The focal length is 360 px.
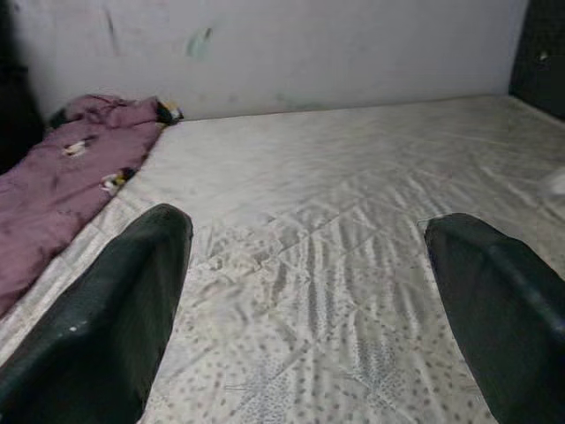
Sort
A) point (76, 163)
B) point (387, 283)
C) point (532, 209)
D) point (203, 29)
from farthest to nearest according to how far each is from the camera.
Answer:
point (203, 29), point (76, 163), point (532, 209), point (387, 283)

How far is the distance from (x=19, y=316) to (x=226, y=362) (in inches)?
15.67

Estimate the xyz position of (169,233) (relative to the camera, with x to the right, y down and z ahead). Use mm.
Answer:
(-26, 6, 83)

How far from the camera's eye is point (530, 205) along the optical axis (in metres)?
0.746

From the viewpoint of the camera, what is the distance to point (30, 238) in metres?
0.772

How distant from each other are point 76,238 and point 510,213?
93.3cm

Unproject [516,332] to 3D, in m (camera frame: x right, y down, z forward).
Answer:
(0.044, 0.023, 0.067)

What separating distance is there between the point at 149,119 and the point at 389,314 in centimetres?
111.4

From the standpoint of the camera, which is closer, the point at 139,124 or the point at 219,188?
the point at 219,188

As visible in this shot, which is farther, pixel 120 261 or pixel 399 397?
pixel 399 397

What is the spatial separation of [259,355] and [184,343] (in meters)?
0.117

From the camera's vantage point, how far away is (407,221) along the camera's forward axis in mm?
735

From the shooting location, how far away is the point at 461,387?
440 mm

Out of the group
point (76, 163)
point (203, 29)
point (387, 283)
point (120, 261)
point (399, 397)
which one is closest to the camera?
point (120, 261)

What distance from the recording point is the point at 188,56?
1320 mm

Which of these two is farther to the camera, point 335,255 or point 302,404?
point 335,255

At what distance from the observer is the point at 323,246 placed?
69.1 cm

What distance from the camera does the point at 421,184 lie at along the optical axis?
85.1 centimetres

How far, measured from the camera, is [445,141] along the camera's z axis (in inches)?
40.71

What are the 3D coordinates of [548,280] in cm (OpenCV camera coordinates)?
(4.8, 1.3, 6.5)

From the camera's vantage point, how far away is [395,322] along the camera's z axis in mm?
528

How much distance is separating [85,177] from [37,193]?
121mm

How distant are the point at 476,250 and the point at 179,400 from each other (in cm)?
48.3
